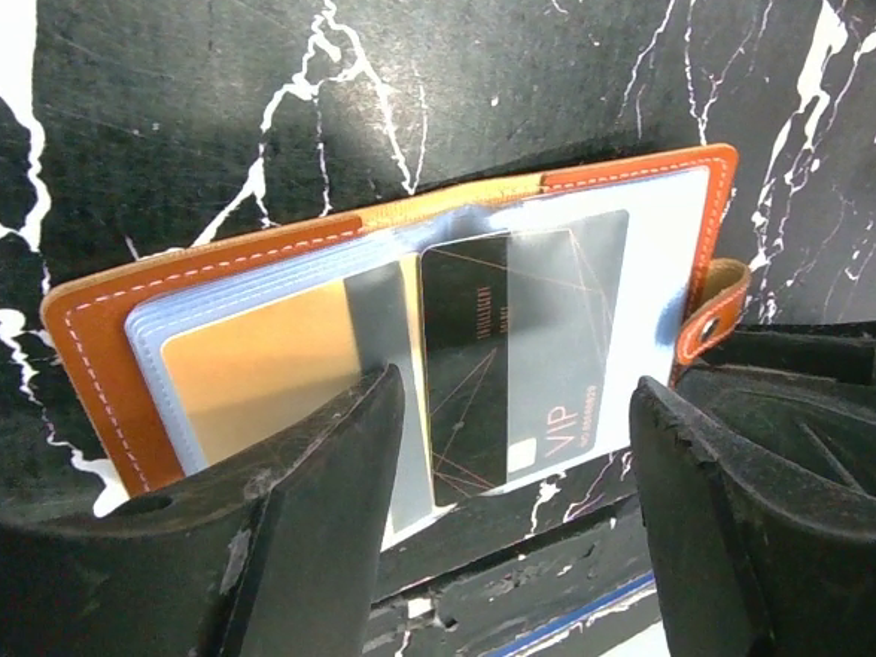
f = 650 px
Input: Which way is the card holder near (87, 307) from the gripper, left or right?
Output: Easy: left.
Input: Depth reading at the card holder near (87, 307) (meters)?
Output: About 0.107 metres.
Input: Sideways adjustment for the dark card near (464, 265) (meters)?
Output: 0.010 metres left, more or less.
